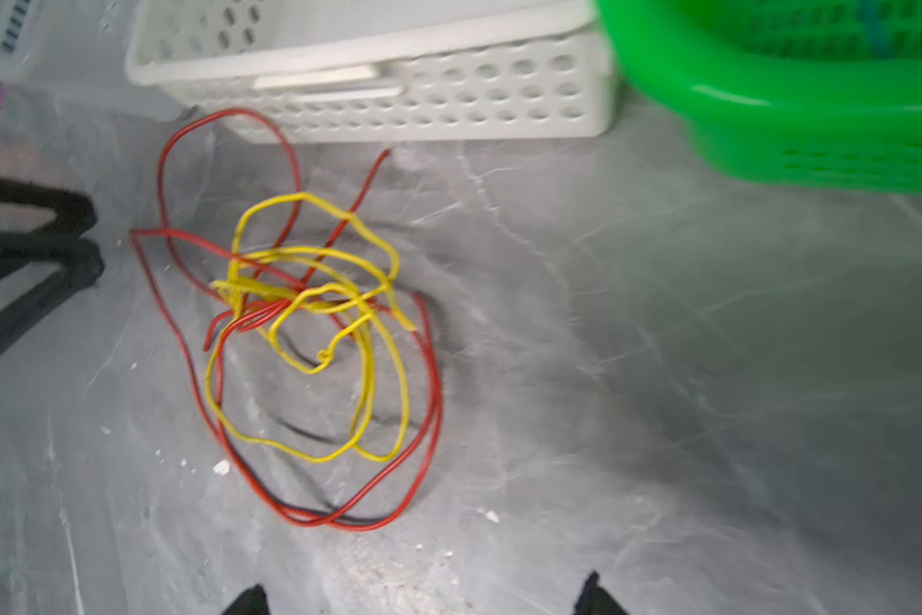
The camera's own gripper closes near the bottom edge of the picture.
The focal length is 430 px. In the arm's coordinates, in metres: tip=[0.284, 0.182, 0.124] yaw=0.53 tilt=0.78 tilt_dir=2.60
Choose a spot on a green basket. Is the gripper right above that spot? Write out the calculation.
Green basket: at (824, 88)
Where the gripper would land: (520, 537)
Error right in the image ≈ 0.091 m
Error up in the image ≈ 0.106 m
Image right, in the arm's axes = (cos(yaw), sin(yaw)) = (cos(0.53), sin(0.53)) = (0.863, 0.506)
Image up, in the arm's axes = (-sin(yaw), cos(yaw)) = (-0.506, 0.863)
Move = error right * image right + error up * image up = 0.091 * (0.863, 0.506) + 0.106 * (-0.506, 0.863) = (0.025, 0.138) m
Target = tip + move = (0.284, 0.182) + (0.025, 0.138) = (0.309, 0.320) m
Length of the move = sqrt(0.025^2 + 0.138^2) = 0.140 m
Lined up (within 0.02 m)? 0.140 >= 0.02, so no
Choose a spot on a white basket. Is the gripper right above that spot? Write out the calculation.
White basket: at (516, 75)
Where the gripper would land: (520, 537)
Error right in the image ≈ 0.018 m
Error up in the image ≈ 0.168 m
Image right, in the arm's axes = (cos(yaw), sin(yaw)) = (cos(0.53), sin(0.53)) = (0.863, 0.506)
Image up, in the arm's axes = (-sin(yaw), cos(yaw)) = (-0.506, 0.863)
Move = error right * image right + error up * image up = 0.018 * (0.863, 0.506) + 0.168 * (-0.506, 0.863) = (-0.069, 0.154) m
Target = tip + move = (0.284, 0.182) + (-0.069, 0.154) = (0.215, 0.336) m
Length of the move = sqrt((-0.069)^2 + 0.154^2) = 0.169 m
Lined up (within 0.02 m)? 0.169 >= 0.02, so no
